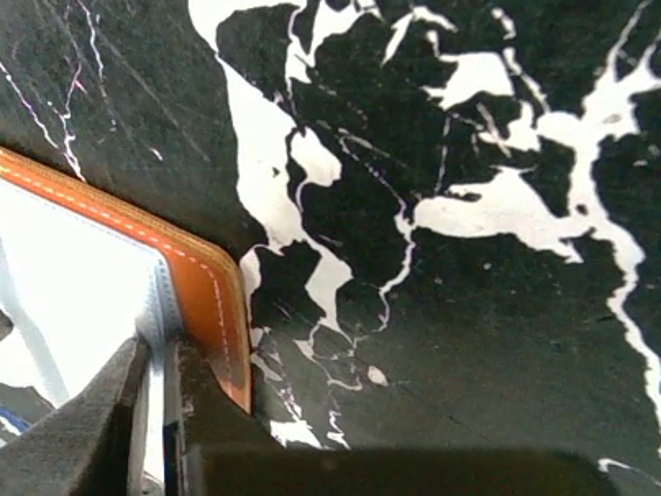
Query: depth of pixel (107, 161)
A rough figure will do.
Result: Roughly 12 cm from the viewpoint.
Query: depth of pixel (397, 117)
A rough figure will do.
Result: Roughly 8 cm from the viewpoint.
Query: depth of pixel (68, 307)
A rough figure will do.
Result: Roughly 16 cm from the viewpoint.
Query: depth of pixel (548, 439)
A rough figure will do.
Result: Roughly 11 cm from the viewpoint.
Query: depth of pixel (596, 344)
A rough figure will do.
Result: Roughly 9 cm from the viewpoint.
Query: depth of pixel (166, 48)
A rough figure will do.
Result: Roughly 9 cm from the viewpoint.
Query: How far is pixel (356, 399) from where the picture was taken? A rough figure will do.
Result: The depth is 13 cm.
